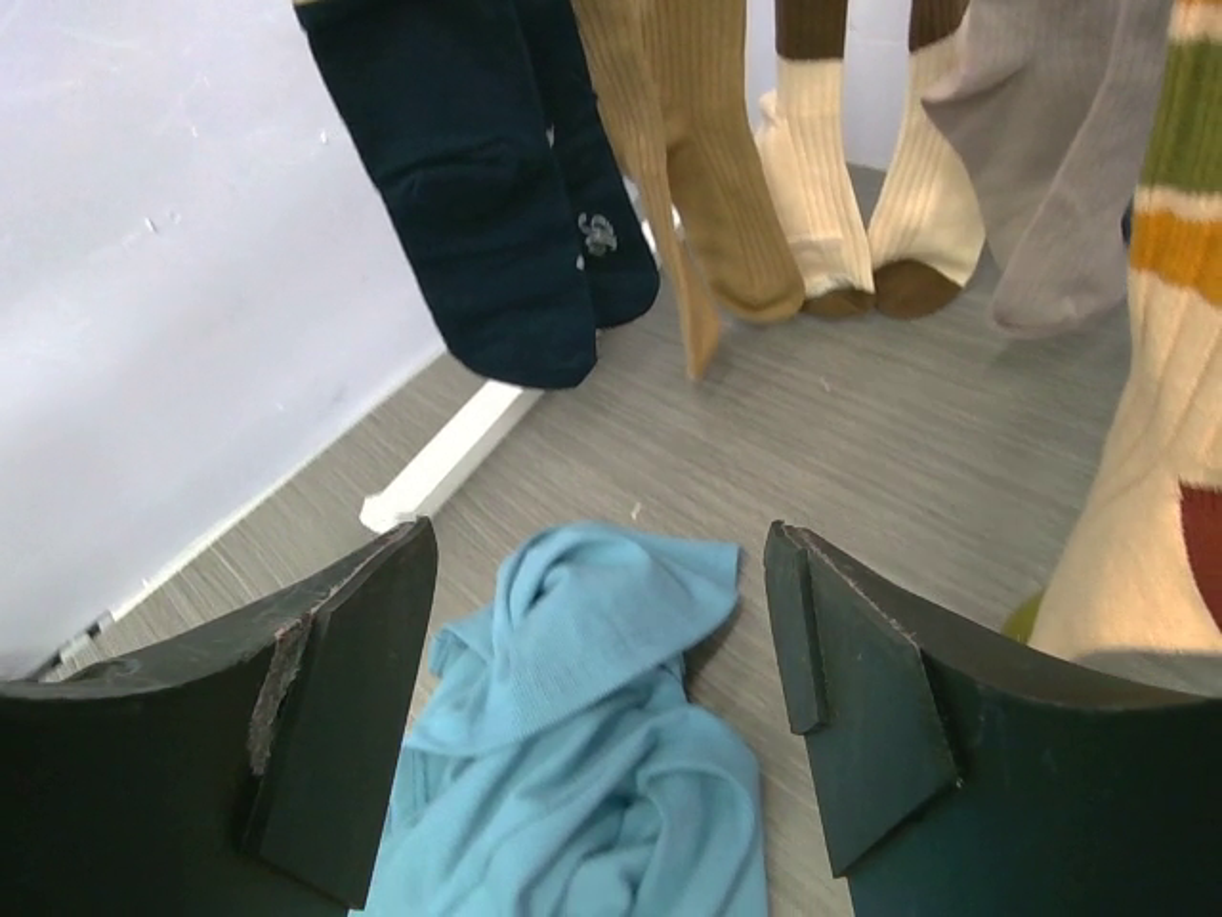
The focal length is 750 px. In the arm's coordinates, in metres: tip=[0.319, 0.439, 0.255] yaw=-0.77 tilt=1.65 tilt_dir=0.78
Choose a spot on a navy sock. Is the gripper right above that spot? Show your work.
Navy sock: pixel (430, 85)
Going straight down, the gripper lands at: (739, 849)
Offset right in the image ≈ -0.062 m
Offset up in the image ≈ 0.210 m
Image right, in the arm's axes = (cos(yaw), sin(yaw)) = (cos(-0.77), sin(-0.77)) = (0.718, -0.696)
Image up, in the arm's axes = (-sin(yaw), cos(yaw)) = (0.696, 0.718)
Move = offset right · image right + offset up · image up = -0.062 · (0.718, -0.696) + 0.210 · (0.696, 0.718) = (0.102, 0.194) m
Target = tip + move = (0.319, 0.439) + (0.102, 0.194) = (0.421, 0.633) m
Distance to move = √(0.102² + 0.194²) = 0.219 m
Lined up (within 0.02 m)? 0.219 ≥ 0.02, so no
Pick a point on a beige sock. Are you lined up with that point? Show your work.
Beige sock: pixel (927, 228)
Going straight down, the gripper lands at: (739, 849)
Offset right in the image ≈ 0.161 m
Offset up in the image ≈ 0.336 m
Image right, in the arm's axes = (cos(yaw), sin(yaw)) = (cos(-0.77), sin(-0.77)) = (0.718, -0.696)
Image up, in the arm's axes = (-sin(yaw), cos(yaw)) = (0.696, 0.718)
Move = offset right · image right + offset up · image up = 0.161 · (0.718, -0.696) + 0.336 · (0.696, 0.718) = (0.349, 0.129) m
Target = tip + move = (0.319, 0.439) + (0.349, 0.129) = (0.668, 0.568) m
Distance to move = √(0.349² + 0.129²) = 0.372 m
Lined up (within 0.02 m)? 0.372 ≥ 0.02, so no
